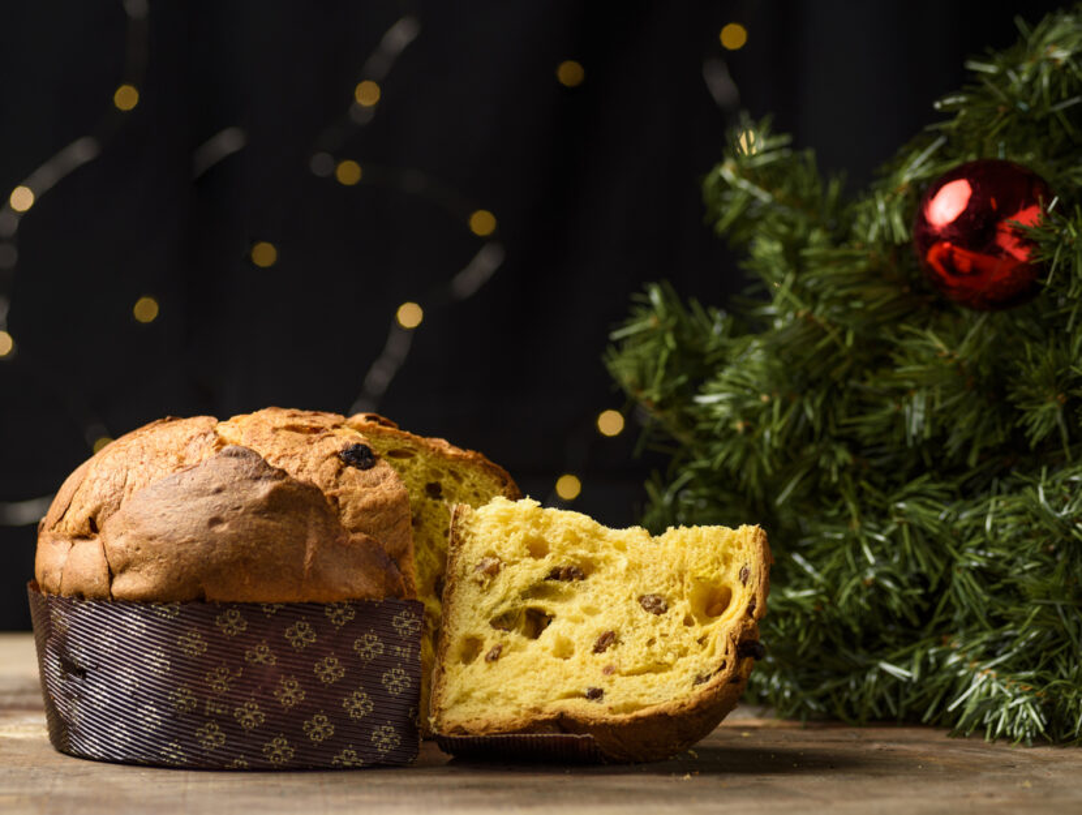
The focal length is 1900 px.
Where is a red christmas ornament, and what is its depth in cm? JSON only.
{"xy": [980, 234], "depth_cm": 78.4}
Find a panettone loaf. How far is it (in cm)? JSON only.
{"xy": [231, 515], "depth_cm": 70.4}
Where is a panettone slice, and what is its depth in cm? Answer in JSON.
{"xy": [593, 629], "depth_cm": 74.7}
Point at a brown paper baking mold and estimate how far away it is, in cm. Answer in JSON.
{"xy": [231, 681], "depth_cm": 70.0}
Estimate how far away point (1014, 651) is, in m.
0.79
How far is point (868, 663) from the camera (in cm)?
85.4
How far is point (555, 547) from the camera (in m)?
0.77
